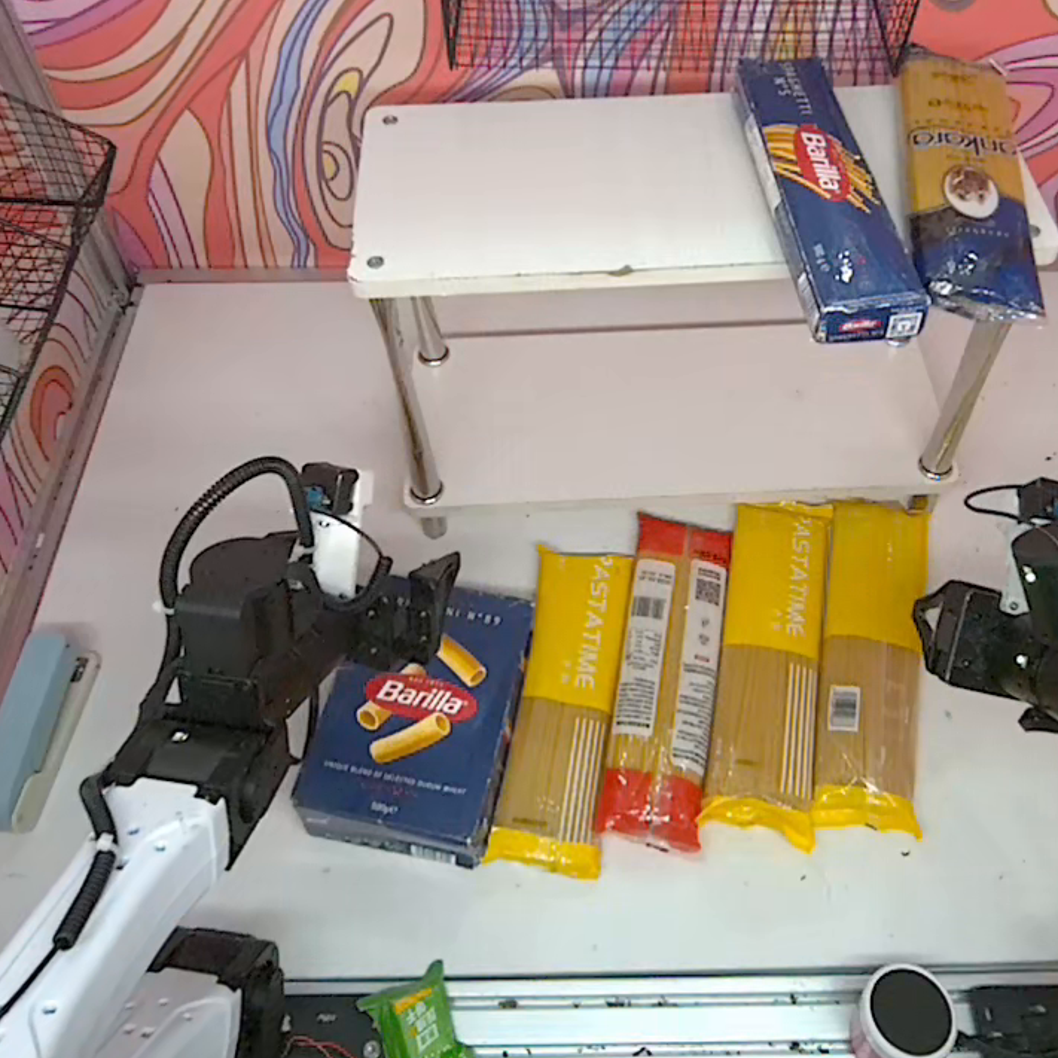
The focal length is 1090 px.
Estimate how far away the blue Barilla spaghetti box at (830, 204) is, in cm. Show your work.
Real size ≈ 8.3 cm
Endpoints: (774, 220), (885, 188)
Size in pixels = √((885 - 774)² + (220 - 188)²) = 116 px
Depth = focal length × real size / size in pixels = 1090 × 8.3 / 116 = 78.0 cm
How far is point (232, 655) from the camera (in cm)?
62.6
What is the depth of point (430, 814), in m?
0.789
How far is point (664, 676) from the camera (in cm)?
90.1
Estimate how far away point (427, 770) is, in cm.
81.1
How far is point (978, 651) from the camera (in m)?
0.719
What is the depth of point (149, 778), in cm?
58.7
